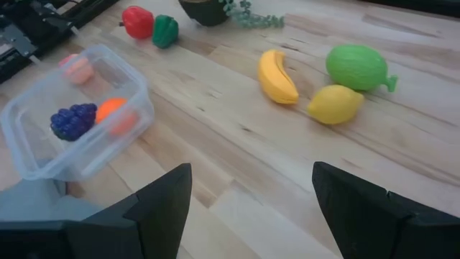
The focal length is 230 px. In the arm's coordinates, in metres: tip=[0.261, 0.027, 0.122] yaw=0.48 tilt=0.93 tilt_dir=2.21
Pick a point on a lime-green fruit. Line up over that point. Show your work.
Lime-green fruit: pixel (356, 67)
Going straight down, the gripper lands at: (272, 225)
Offset right in the picture ~ 0.110 m
Offset up in the picture ~ 0.157 m
Picture right, in the arm's axes = (cos(yaw), sin(yaw)) = (cos(0.48), sin(0.48)) = (0.887, 0.462)
Picture up, in the arm's axes = (-sin(yaw), cos(yaw)) = (-0.462, 0.887)
Move = offset right * picture right + offset up * picture up = 0.110 * (0.887, 0.462) + 0.157 * (-0.462, 0.887) = (0.025, 0.190) m
Goal = tip + move = (0.261, 0.027) + (0.025, 0.190) = (0.286, 0.217) m
Distance to move = sqrt(0.025**2 + 0.190**2) = 0.192 m
Lined up already (within 0.02 m)? 0.192 >= 0.02, so no
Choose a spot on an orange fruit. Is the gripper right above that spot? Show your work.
Orange fruit: pixel (120, 128)
Going straight down, the gripper lands at: (272, 225)
Offset right in the picture ~ -0.174 m
Offset up in the picture ~ 0.110 m
Picture right, in the arm's axes = (cos(yaw), sin(yaw)) = (cos(0.48), sin(0.48)) = (0.887, 0.462)
Picture up, in the arm's axes = (-sin(yaw), cos(yaw)) = (-0.462, 0.887)
Move = offset right * picture right + offset up * picture up = -0.174 * (0.887, 0.462) + 0.110 * (-0.462, 0.887) = (-0.205, 0.017) m
Goal = tip + move = (0.261, 0.027) + (-0.205, 0.017) = (0.056, 0.044) m
Distance to move = sqrt((-0.205)**2 + 0.017**2) = 0.206 m
Lined up (within 0.02 m)? 0.206 >= 0.02, so no
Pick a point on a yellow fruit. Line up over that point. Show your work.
Yellow fruit: pixel (278, 86)
Going straight down, the gripper lands at: (272, 225)
Offset right in the picture ~ 0.022 m
Offset up in the picture ~ 0.154 m
Picture right, in the arm's axes = (cos(yaw), sin(yaw)) = (cos(0.48), sin(0.48)) = (0.887, 0.462)
Picture up, in the arm's axes = (-sin(yaw), cos(yaw)) = (-0.462, 0.887)
Move = offset right * picture right + offset up * picture up = 0.022 * (0.887, 0.462) + 0.154 * (-0.462, 0.887) = (-0.052, 0.147) m
Goal = tip + move = (0.261, 0.027) + (-0.052, 0.147) = (0.209, 0.174) m
Distance to move = sqrt((-0.052)**2 + 0.147**2) = 0.156 m
Lined up already (within 0.02 m)? 0.156 >= 0.02, so no
